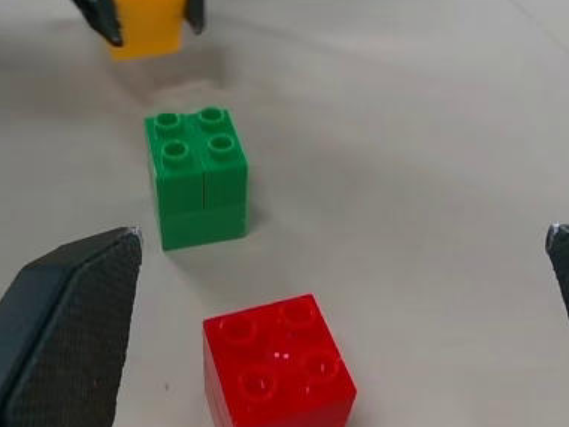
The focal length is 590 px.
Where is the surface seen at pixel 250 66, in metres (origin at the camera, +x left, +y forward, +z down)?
(0.018, 0.296, -0.075)

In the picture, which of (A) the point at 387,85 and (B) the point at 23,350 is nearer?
(B) the point at 23,350

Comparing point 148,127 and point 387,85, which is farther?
point 387,85

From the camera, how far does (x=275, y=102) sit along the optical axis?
278 mm

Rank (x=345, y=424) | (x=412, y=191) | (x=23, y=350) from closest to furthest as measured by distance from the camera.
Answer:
(x=23, y=350) → (x=345, y=424) → (x=412, y=191)

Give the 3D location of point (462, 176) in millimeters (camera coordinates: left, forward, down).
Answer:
(-77, 256, -16)

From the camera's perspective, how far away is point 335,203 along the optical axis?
23.8 centimetres

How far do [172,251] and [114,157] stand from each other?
0.178 ft

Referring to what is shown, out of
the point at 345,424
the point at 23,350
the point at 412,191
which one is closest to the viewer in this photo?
the point at 23,350

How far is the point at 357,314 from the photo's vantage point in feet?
0.667

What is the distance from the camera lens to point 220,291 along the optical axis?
207 mm

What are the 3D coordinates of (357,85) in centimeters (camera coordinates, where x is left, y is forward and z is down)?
(-3.7, 29.4, -6.4)

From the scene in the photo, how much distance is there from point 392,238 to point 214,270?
2.72 inches

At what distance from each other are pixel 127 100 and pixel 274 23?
104 mm

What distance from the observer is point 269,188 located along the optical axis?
9.49 inches

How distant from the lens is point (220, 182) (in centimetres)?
20.4

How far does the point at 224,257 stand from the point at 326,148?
2.88 inches

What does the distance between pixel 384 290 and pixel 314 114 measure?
100 mm

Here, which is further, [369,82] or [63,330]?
[369,82]

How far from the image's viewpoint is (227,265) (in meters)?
0.215

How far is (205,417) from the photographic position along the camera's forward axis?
0.178 meters

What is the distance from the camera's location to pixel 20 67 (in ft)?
0.914
